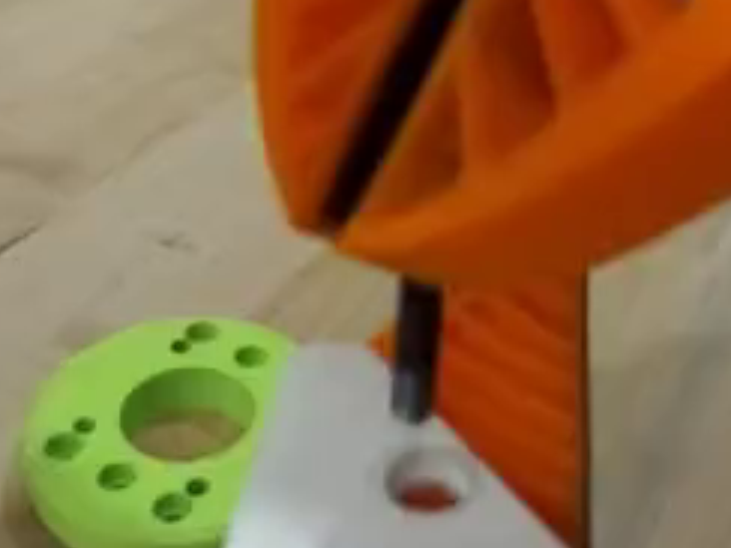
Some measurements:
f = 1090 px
distance from camera to the thin dark screw?
Answer:
10.8cm
Let me know the depth of the spot at pixel column 693, row 348.
Answer:
40.6cm
Say the depth of the spot at pixel column 366, row 282.
Answer:
42.3cm
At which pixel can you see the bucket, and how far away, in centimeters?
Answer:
not in frame
